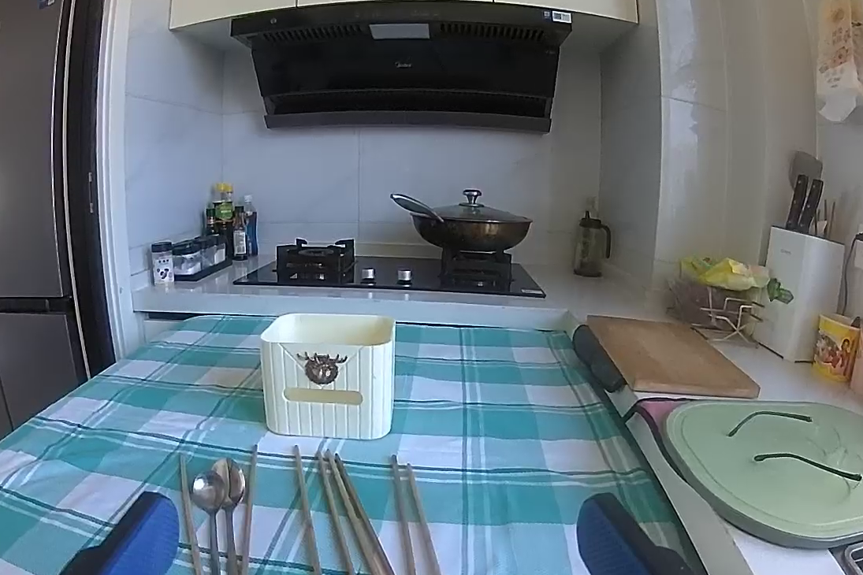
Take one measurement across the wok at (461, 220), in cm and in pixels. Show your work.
Actual span ≈ 30.2 cm
Endpoints: (412, 220), (531, 220)
Apparent span = 531 − 412 = 119 px
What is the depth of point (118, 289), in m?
1.052
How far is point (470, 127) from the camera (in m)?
1.396
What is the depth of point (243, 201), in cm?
152.3
